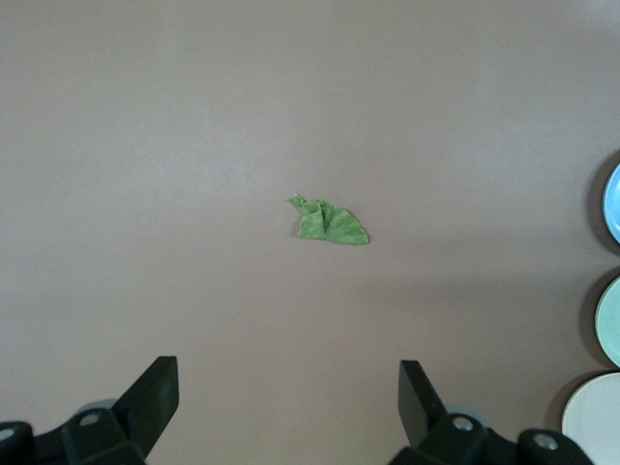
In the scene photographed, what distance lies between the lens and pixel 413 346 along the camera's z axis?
0.66 metres

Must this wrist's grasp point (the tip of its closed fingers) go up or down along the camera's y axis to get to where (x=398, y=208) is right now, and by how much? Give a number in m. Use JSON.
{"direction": "up", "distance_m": 0.110}

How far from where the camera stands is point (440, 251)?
64.2 centimetres

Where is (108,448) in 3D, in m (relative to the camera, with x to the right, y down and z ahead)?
(-0.050, 0.051, 0.090)

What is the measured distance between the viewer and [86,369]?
0.69m

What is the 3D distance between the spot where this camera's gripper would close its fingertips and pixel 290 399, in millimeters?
568

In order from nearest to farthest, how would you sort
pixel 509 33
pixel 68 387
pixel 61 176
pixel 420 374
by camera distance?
pixel 420 374, pixel 509 33, pixel 61 176, pixel 68 387

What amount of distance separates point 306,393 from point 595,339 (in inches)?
20.24

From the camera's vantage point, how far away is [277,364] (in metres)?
0.67

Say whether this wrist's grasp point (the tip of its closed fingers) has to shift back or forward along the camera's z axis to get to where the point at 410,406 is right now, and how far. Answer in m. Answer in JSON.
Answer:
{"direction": "back", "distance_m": 0.031}

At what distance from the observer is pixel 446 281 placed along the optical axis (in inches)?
25.45

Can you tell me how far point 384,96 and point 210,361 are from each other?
553 millimetres

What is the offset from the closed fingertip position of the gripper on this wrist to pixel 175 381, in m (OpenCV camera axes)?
(-0.044, -0.005, -0.015)

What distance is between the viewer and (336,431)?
68.4 centimetres

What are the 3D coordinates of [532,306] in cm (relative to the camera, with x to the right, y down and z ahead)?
(38.0, 12.1, 64.5)

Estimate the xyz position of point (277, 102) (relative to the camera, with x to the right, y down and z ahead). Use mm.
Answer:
(-59, -225, 626)

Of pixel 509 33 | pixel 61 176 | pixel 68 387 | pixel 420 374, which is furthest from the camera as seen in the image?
pixel 68 387

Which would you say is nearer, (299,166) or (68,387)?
(299,166)

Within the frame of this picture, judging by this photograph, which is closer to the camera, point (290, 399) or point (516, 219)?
point (516, 219)

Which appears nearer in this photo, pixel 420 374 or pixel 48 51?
pixel 420 374

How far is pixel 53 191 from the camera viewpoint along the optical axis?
2.151 ft

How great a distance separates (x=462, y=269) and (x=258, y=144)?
0.41m

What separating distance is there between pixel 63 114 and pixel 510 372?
89.9 cm

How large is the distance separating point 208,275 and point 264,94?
0.33m

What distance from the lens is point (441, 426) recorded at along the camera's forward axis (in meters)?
0.10

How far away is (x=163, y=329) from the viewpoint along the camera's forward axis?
2.217 feet

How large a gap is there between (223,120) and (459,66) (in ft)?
1.31
